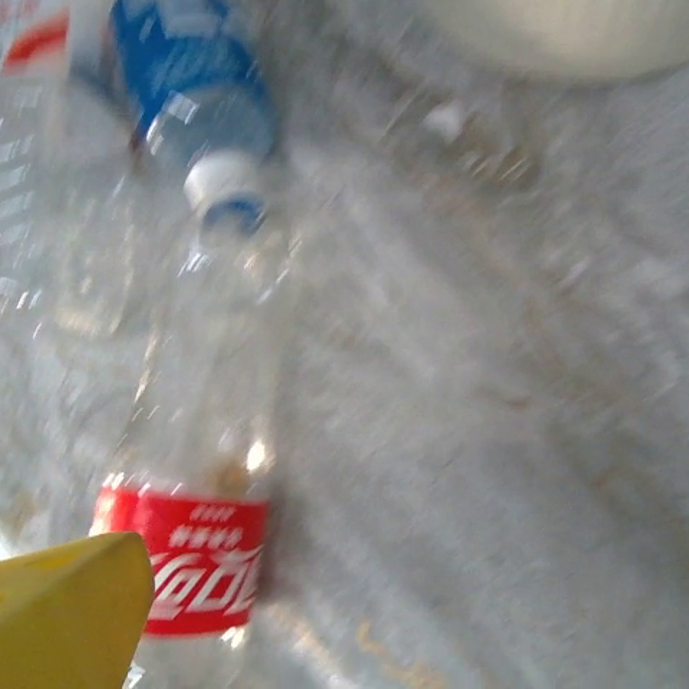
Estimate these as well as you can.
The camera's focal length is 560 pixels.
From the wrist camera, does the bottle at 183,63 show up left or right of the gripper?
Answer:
For the bottle at 183,63, it's left.
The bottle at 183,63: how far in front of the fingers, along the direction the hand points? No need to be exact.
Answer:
20 centimetres or so.
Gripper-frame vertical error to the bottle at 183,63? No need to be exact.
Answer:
Move 8 centimetres up.
